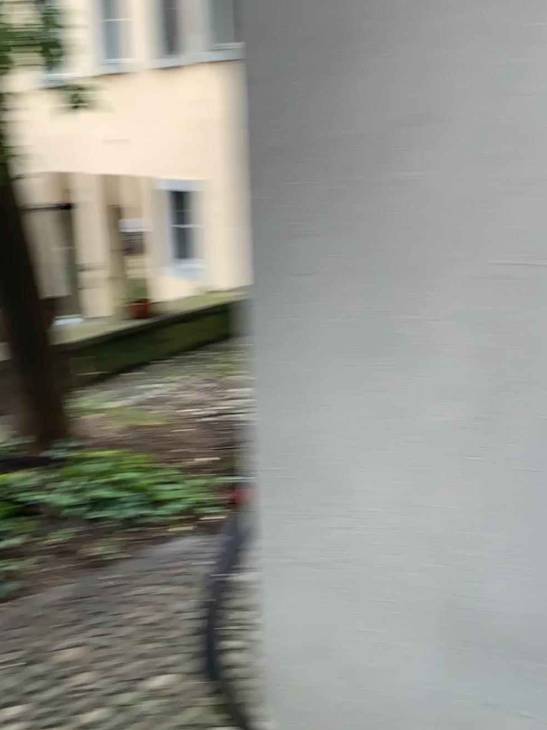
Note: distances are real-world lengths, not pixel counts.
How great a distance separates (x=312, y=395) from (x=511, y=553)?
0.46 meters

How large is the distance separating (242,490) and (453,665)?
20.9 inches

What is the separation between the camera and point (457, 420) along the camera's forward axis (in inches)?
62.2

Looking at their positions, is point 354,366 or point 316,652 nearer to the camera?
point 354,366

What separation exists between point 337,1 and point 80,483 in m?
3.48

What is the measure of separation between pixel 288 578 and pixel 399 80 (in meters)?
1.01

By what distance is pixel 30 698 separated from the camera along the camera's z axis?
2.75 m

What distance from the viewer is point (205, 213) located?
1.71m

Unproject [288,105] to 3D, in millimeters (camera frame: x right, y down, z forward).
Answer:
(26, -469, 1584)

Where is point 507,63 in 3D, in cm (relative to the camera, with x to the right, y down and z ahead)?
(37, -47, 138)

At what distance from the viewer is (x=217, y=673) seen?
2.03 meters

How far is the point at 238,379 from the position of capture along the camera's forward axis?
1.79 m

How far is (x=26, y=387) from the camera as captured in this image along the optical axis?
492cm

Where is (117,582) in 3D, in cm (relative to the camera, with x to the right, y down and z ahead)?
(-63, 87, 359)

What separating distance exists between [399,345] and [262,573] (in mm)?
603

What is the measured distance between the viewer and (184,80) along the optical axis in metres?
1.67

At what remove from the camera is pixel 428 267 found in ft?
5.02

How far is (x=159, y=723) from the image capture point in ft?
8.35

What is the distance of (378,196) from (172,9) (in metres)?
0.54

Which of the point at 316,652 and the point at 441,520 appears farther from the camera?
the point at 316,652
